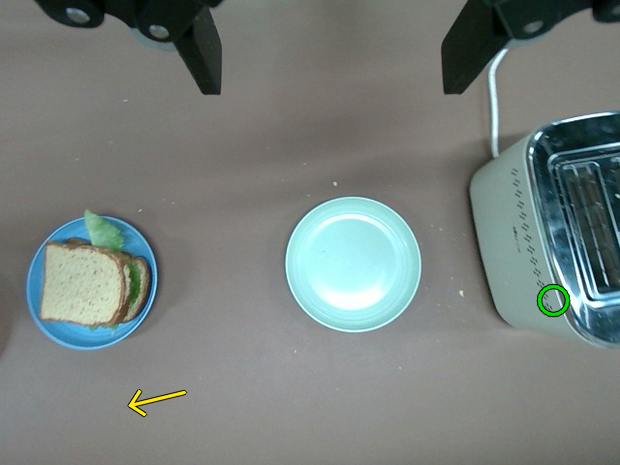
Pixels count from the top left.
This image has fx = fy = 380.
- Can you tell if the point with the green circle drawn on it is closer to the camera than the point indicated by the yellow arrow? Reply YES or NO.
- YES
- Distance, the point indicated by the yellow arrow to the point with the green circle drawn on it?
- 58.0 cm
